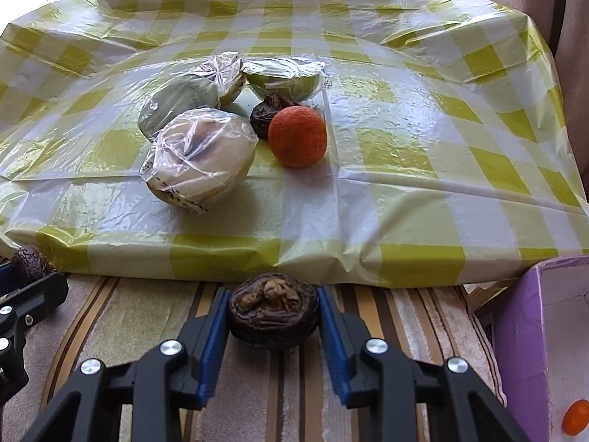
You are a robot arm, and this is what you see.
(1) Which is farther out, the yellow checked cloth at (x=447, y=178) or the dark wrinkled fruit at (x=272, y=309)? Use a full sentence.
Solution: Of the yellow checked cloth at (x=447, y=178) and the dark wrinkled fruit at (x=272, y=309), the more remote from the camera is the yellow checked cloth.
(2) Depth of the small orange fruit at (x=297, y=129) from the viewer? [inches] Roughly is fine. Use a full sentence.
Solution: Along the camera's viewing axis, the small orange fruit at (x=297, y=129) is 6 inches out.
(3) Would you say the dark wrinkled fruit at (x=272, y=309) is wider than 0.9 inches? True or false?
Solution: True
